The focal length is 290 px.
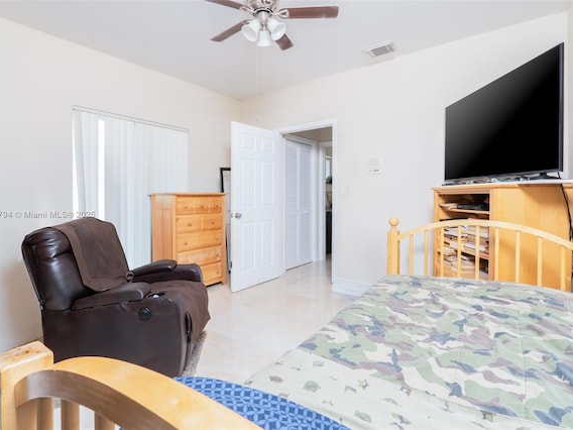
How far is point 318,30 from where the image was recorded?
2.58m

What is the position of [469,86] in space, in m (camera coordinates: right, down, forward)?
(1.70, -1.19, 2.70)

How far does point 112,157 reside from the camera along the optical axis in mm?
3099

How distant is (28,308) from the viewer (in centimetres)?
249

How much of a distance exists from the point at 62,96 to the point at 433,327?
341 cm

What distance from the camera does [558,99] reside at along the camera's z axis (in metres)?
1.59

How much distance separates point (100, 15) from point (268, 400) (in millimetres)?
3031

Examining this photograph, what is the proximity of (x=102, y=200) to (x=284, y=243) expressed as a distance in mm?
2416

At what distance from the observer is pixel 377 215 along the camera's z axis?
325 cm

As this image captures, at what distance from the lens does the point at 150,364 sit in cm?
174

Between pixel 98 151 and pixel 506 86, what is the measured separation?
3.58 metres

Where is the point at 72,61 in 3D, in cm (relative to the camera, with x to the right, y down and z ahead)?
(-201, -144, 275)

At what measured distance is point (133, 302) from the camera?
173cm

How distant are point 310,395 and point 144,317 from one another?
4.51ft

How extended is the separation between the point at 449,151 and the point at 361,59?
138 centimetres

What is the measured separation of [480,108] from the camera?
2231 mm

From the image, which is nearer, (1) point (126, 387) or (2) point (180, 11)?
(1) point (126, 387)

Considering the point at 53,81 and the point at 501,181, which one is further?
the point at 53,81

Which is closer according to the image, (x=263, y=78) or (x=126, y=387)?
(x=126, y=387)

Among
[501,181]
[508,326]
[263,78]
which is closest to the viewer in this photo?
[508,326]

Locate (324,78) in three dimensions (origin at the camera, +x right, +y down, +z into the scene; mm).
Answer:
(466, -1679, 3586)

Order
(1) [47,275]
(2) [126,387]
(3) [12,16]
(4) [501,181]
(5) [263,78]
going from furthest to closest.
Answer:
1. (5) [263,78]
2. (3) [12,16]
3. (4) [501,181]
4. (1) [47,275]
5. (2) [126,387]

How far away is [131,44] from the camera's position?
2.81m
